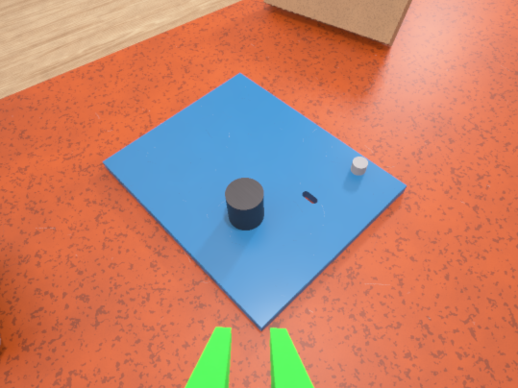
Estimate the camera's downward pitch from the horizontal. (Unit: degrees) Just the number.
56
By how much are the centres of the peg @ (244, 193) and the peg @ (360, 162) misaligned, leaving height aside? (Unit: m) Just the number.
0.109
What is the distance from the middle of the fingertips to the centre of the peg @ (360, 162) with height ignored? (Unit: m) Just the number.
0.202
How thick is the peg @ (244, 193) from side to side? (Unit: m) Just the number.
0.030
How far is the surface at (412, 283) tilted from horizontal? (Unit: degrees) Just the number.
0
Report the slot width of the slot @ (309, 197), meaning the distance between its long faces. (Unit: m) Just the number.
0.007
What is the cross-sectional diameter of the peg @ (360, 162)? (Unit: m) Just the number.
0.013
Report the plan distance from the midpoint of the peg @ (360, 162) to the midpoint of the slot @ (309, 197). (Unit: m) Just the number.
0.053
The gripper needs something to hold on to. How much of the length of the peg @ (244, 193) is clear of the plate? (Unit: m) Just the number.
0.032
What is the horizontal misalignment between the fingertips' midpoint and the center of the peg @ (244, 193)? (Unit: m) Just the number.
0.136
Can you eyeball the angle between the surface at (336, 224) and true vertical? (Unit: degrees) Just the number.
90
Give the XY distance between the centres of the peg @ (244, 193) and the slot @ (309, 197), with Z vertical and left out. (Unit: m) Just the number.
0.056
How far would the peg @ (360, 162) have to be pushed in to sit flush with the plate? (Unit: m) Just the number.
0.010
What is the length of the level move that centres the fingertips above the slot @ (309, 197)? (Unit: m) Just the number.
0.159
